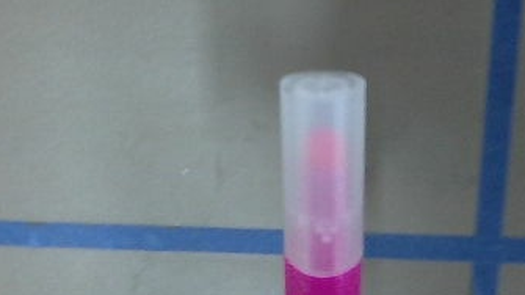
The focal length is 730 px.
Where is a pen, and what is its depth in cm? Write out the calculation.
Pixel: (320, 102)
Endpoints: (286, 268), (359, 268)
Size in the image = 359 - 286 = 73 px
Physical size: about 1.5 cm
Distance from the camera = focal length * physical size / size in the image = 730 * 1.5 / 73 = 15.0 cm
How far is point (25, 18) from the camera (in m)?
0.262
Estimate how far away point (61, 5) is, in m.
0.261
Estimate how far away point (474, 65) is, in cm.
25.8
